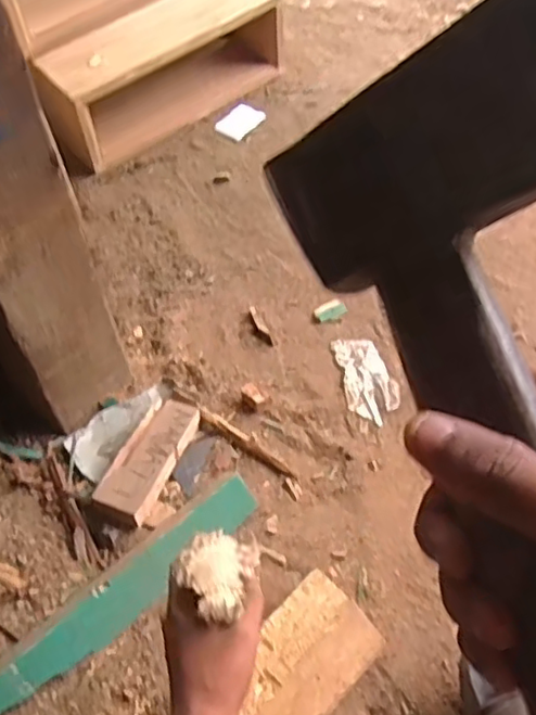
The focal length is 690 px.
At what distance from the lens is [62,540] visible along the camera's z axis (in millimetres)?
775

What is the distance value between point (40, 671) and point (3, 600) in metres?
0.096

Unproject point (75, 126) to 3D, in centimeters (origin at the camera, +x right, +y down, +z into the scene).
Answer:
(-29.9, -35.8, 107.5)

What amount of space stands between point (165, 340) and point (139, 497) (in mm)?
247

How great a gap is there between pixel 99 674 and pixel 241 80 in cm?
101.6

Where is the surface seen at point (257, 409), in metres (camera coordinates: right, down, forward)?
(-0.013, 0.066, 0.875)

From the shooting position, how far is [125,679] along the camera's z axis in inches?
27.12

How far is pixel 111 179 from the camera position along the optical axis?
114.4cm

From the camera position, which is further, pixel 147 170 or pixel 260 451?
pixel 147 170

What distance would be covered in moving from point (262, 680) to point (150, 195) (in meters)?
0.773

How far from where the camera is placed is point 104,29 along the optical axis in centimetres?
113.3

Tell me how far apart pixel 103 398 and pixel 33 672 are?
0.323 metres

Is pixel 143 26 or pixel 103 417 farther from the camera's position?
pixel 143 26

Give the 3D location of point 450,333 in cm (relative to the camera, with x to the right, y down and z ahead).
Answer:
(24.2, -3.1, 93.1)

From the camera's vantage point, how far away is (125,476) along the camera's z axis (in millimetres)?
782

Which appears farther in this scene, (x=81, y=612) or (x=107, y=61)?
(x=107, y=61)

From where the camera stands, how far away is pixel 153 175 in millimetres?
1156

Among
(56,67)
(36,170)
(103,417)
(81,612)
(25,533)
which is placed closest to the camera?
(36,170)

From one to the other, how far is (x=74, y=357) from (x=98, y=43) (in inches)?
23.69

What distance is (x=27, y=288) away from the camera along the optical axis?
0.660m

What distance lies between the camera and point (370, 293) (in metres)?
0.974

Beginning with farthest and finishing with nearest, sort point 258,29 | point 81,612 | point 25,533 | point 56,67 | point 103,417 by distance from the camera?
point 258,29
point 56,67
point 103,417
point 25,533
point 81,612

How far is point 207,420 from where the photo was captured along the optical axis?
85.5 centimetres
